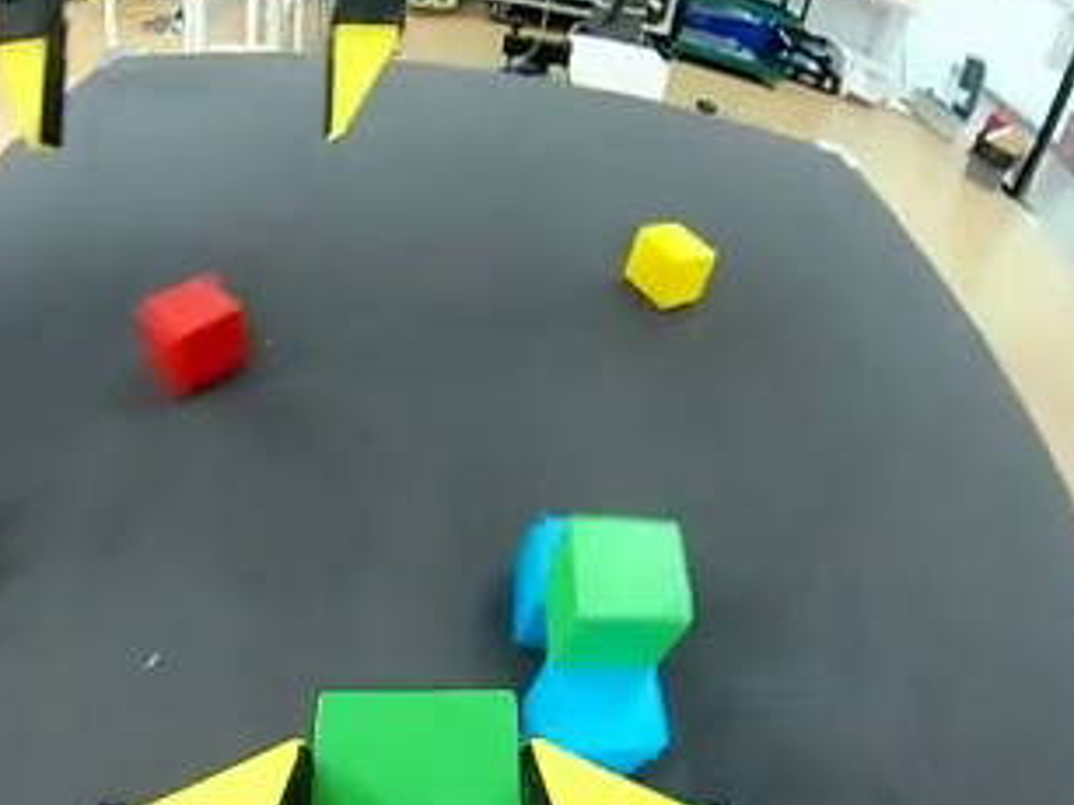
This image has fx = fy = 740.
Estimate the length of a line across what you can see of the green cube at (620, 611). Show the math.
Actual span ≈ 3.8 cm
Endpoints: (620, 519), (620, 666)
Apparent span = 666 − 519 = 147 px
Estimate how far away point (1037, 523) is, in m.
0.296
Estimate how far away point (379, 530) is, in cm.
25.0
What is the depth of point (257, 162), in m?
0.404
